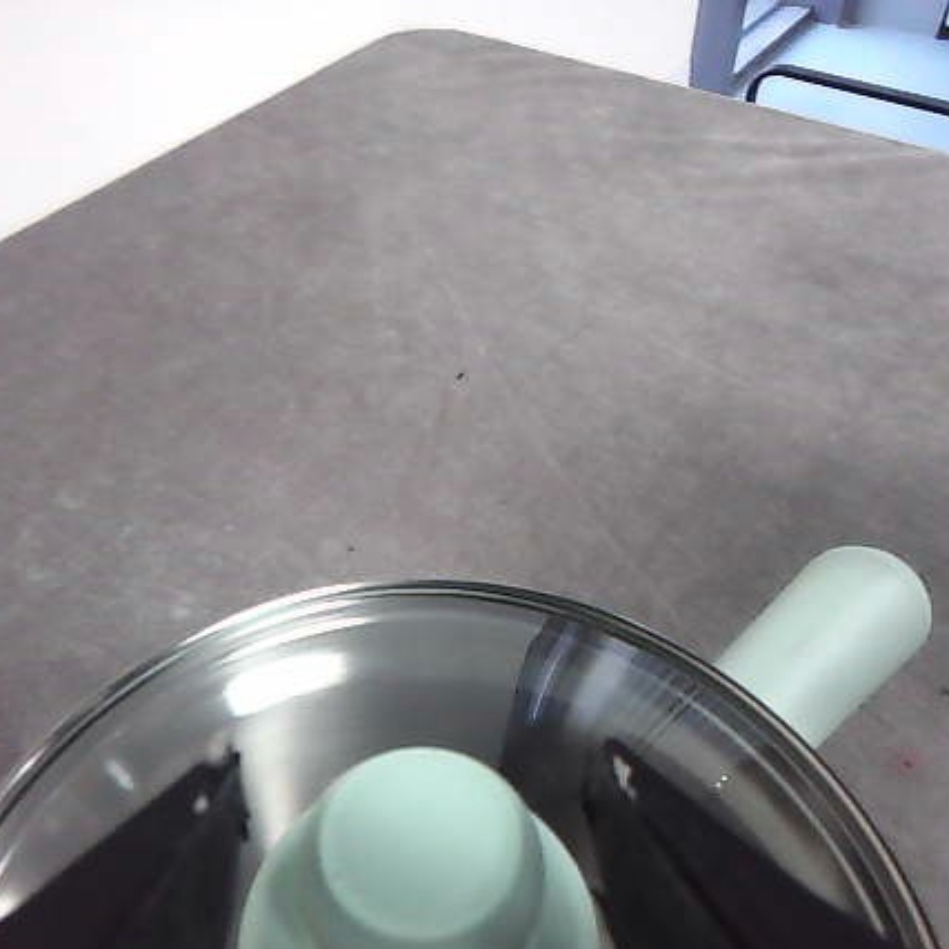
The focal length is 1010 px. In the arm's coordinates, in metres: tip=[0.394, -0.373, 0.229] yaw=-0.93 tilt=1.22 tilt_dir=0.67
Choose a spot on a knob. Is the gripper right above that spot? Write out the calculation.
Knob: at (421, 916)
Spot straight below the gripper: (428, 810)
Offset right in the image ≈ -0.002 m
Offset up in the image ≈ -0.012 m
Image right, in the arm's axes = (cos(yaw), sin(yaw)) = (cos(-0.93), sin(-0.93)) = (0.598, -0.802)
Image up, in the arm's axes = (-sin(yaw), cos(yaw)) = (0.802, 0.598)
Move = offset right * image right + offset up * image up = -0.002 * (0.598, -0.802) + (-0.012) * (0.802, 0.598) = (-0.011, -0.006) m
New position = tip + move = (0.394, -0.373) + (-0.011, -0.006) = (0.383, -0.379) m
Length of the move = sqrt((-0.011)^2 + (-0.006)^2) = 0.013 m
Lined up (within 0.02 m)? 0.013 < 0.02, so yes
